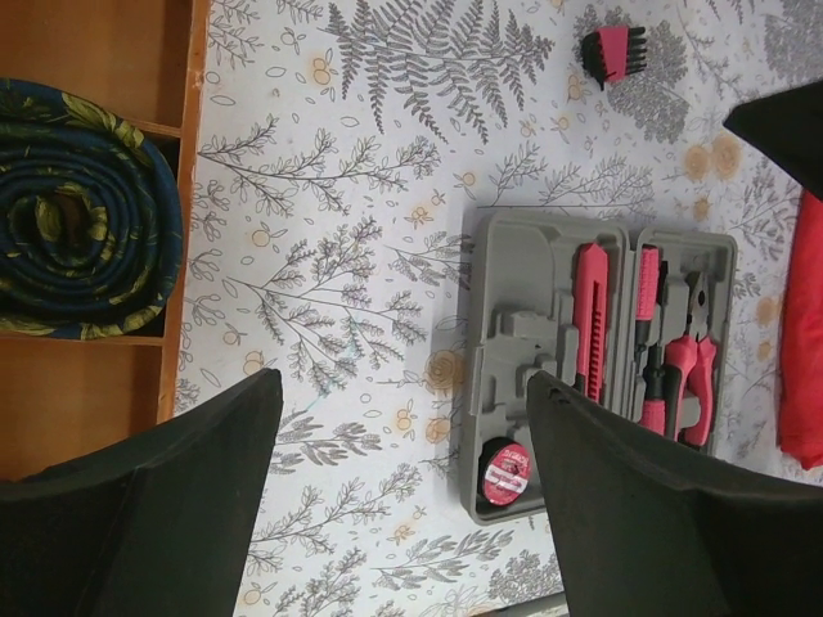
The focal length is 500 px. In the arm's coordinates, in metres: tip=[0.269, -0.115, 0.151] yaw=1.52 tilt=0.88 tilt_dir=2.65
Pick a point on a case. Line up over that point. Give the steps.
Case: pixel (521, 307)
Going straight down, the gripper lands at: (287, 324)
Offset right in the picture ≈ 0.155 m
Offset up in the picture ≈ 0.004 m
Picture right, in the arm's axes = (cos(yaw), sin(yaw)) = (cos(1.52), sin(1.52)) = (0.051, 0.999)
Picture up, in the arm's axes = (-sin(yaw), cos(yaw)) = (-0.999, 0.051)
Move = offset right × picture right + offset up × picture up = 0.155 × (0.051, 0.999) + 0.004 × (-0.999, 0.051) = (0.004, 0.155) m
New position = tip + move = (0.269, -0.115) + (0.004, 0.155) = (0.273, 0.040) m
Distance to move = √(0.004² + 0.155²) = 0.155 m
Already lined up (within 0.02 m)? 0.155 ≥ 0.02, so no
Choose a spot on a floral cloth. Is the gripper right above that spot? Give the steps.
Floral cloth: pixel (376, 125)
Going straight down, the gripper lands at: (287, 324)
Offset right in the picture ≈ 0.051 m
Offset up in the picture ≈ 0.112 m
Picture right, in the arm's axes = (cos(yaw), sin(yaw)) = (cos(1.52), sin(1.52)) = (0.051, 0.999)
Picture up, in the arm's axes = (-sin(yaw), cos(yaw)) = (-0.999, 0.051)
Move = offset right × picture right + offset up × picture up = 0.051 × (0.051, 0.999) + 0.112 × (-0.999, 0.051) = (-0.109, 0.057) m
New position = tip + move = (0.269, -0.115) + (-0.109, 0.057) = (0.160, -0.058) m
Distance to move = √((-0.109)² + 0.057²) = 0.123 m
Lined up (within 0.02 m)? 0.123 ≥ 0.02, so no
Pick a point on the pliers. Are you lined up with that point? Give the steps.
Pliers: pixel (689, 354)
Going straight down, the gripper lands at: (287, 324)
Offset right in the picture ≈ 0.308 m
Offset up in the picture ≈ -0.036 m
Picture right, in the arm's axes = (cos(yaw), sin(yaw)) = (cos(1.52), sin(1.52)) = (0.051, 0.999)
Picture up, in the arm's axes = (-sin(yaw), cos(yaw)) = (-0.999, 0.051)
Move = offset right × picture right + offset up × picture up = 0.308 × (0.051, 0.999) + (-0.036) × (-0.999, 0.051) = (0.052, 0.306) m
New position = tip + move = (0.269, -0.115) + (0.052, 0.306) = (0.321, 0.191) m
Distance to move = √(0.052² + 0.306²) = 0.310 m
Lined up (within 0.02 m)? 0.310 ≥ 0.02, so no
